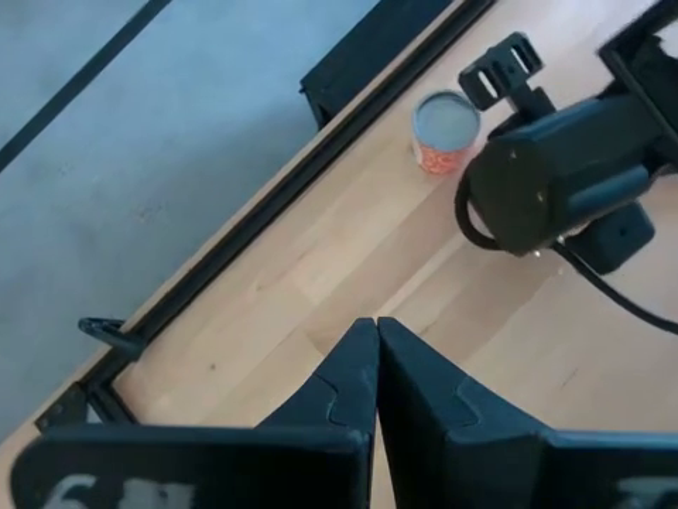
> For my lab report, what is the width of the orange can located at (447, 118)? Give it in m.
~0.059 m.
